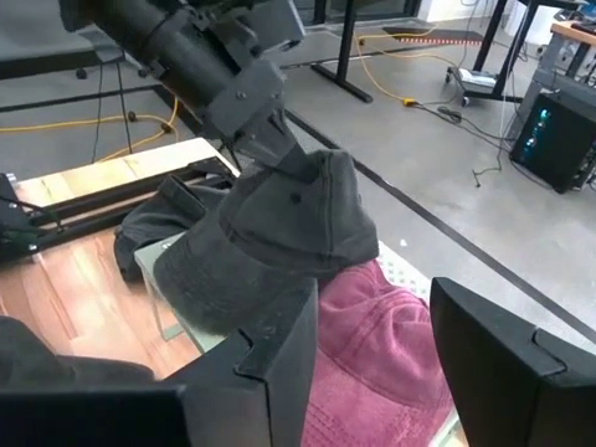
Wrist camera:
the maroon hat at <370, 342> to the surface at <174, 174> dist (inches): 22.5
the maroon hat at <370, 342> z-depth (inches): 11.3
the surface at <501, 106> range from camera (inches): 132.3
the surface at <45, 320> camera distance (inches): 21.1
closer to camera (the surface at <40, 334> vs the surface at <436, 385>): surface at <436, 385>
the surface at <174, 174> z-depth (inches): 29.8
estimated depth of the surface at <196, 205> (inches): 26.0
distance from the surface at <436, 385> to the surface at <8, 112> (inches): 117.3
